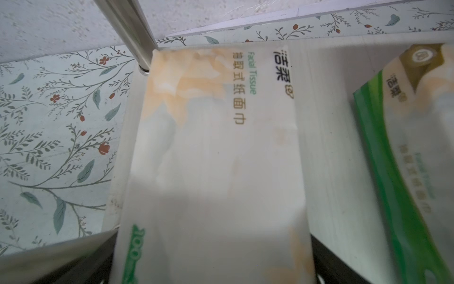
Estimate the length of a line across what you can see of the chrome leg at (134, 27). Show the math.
True size ≈ 2.6 cm
Endpoints: (120, 37), (146, 20)
Size in the image = √((146 - 120)² + (37 - 20)²) = 31 px
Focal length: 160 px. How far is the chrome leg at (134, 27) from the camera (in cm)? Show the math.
Depth = focal length · true size / size in the image = 160 · 2.6 / 31 = 13.4 cm
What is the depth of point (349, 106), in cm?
12.6
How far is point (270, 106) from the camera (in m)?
0.081
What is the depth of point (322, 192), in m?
0.110
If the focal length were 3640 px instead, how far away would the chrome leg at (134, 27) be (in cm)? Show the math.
Depth = focal length · true size / size in the image = 3640 · 2.6 / 31 = 305.3 cm
